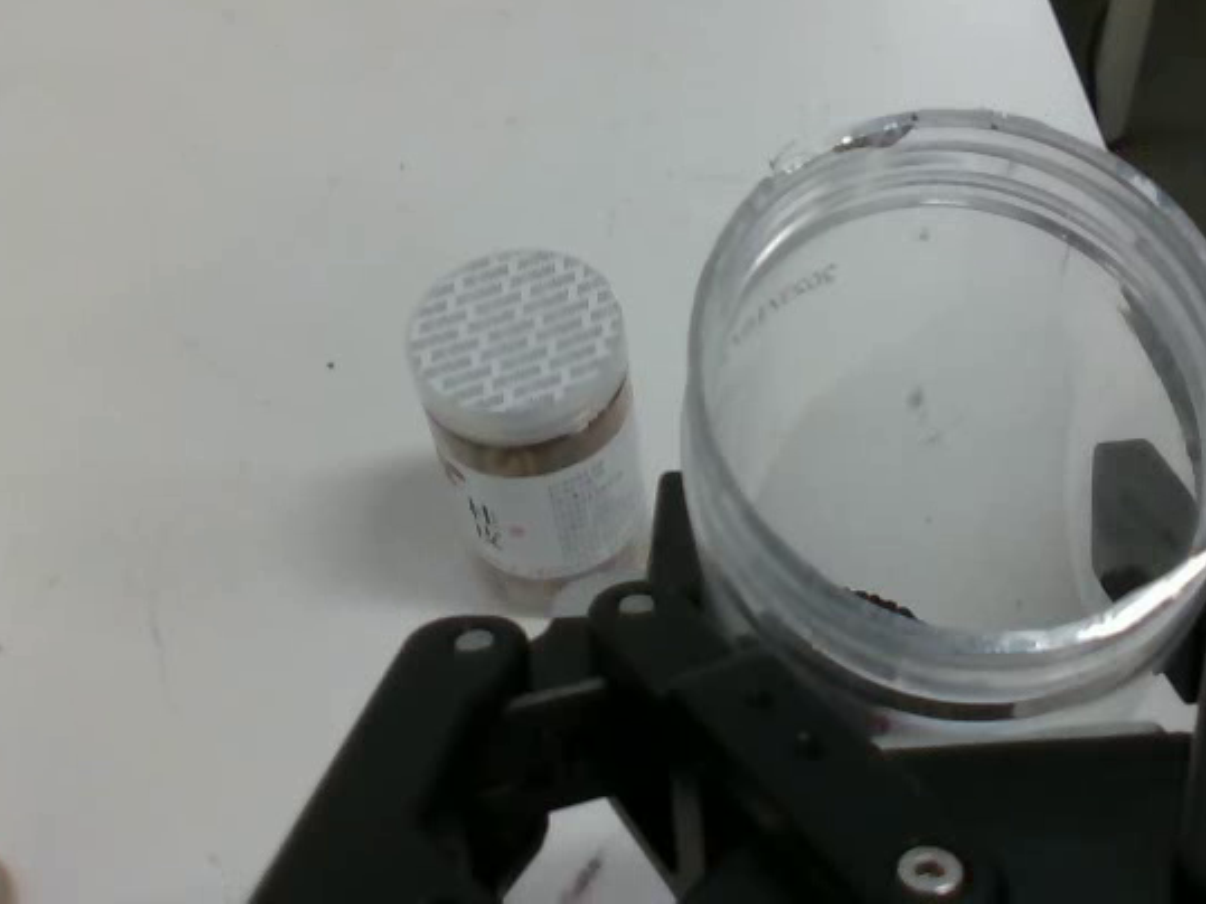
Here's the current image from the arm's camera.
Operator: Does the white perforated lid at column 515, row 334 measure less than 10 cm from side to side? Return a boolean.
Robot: true
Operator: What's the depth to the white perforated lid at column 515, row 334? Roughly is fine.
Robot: 39 cm from the camera.
